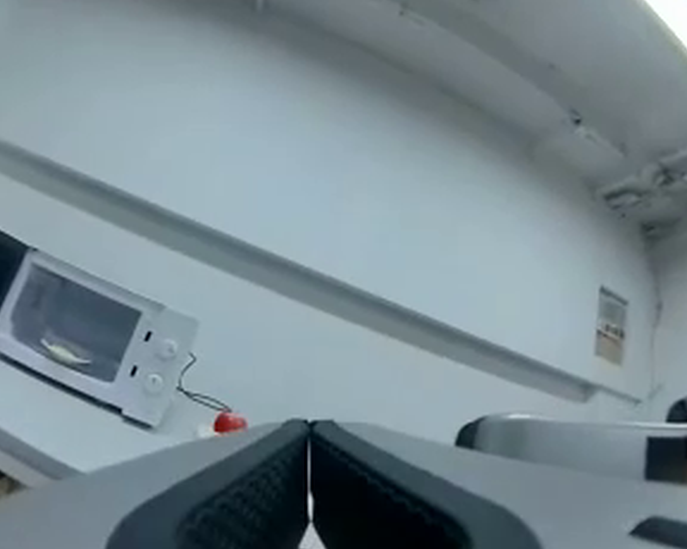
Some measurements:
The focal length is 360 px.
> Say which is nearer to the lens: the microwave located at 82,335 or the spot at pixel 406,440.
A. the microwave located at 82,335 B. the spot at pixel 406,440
B.
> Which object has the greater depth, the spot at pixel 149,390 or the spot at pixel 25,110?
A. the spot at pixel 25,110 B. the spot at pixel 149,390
A.
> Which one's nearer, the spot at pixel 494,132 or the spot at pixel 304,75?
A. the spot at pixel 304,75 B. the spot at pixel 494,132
A.
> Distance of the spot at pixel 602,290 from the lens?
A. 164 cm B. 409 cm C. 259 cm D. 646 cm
C.
